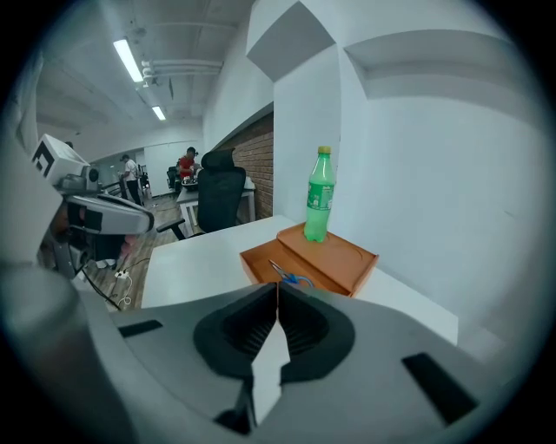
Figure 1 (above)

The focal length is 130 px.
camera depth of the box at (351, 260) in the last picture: 269 mm
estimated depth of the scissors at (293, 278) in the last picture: 295 mm
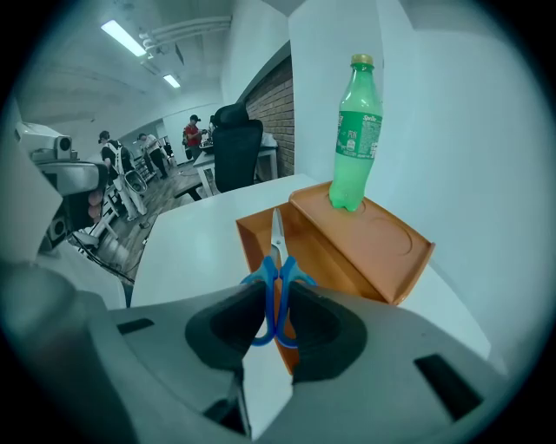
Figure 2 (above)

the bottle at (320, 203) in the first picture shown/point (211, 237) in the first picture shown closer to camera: the bottle at (320, 203) in the first picture shown
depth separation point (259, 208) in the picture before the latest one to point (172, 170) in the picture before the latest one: 2019 mm
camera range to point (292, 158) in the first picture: 544 mm
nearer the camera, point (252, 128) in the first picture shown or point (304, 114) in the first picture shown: point (304, 114) in the first picture shown
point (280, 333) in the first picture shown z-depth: 187 mm
